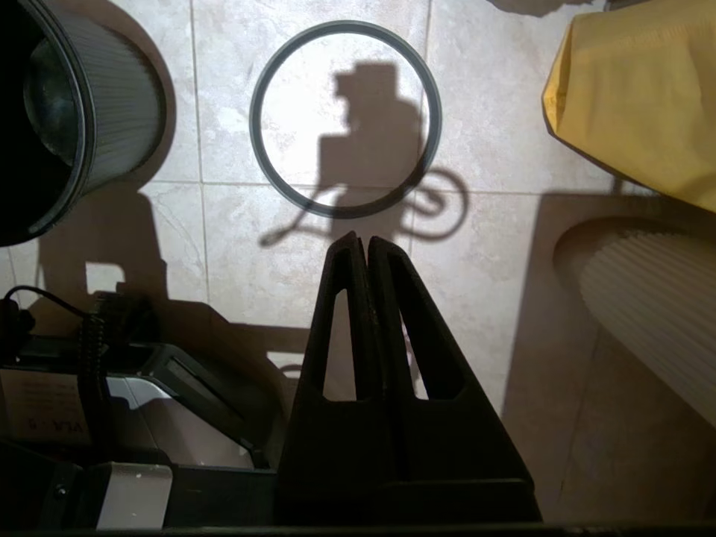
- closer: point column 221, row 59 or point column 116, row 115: point column 116, row 115
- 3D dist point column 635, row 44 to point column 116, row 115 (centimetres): 52
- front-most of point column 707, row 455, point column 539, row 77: point column 539, row 77
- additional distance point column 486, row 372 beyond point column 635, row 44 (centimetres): 31
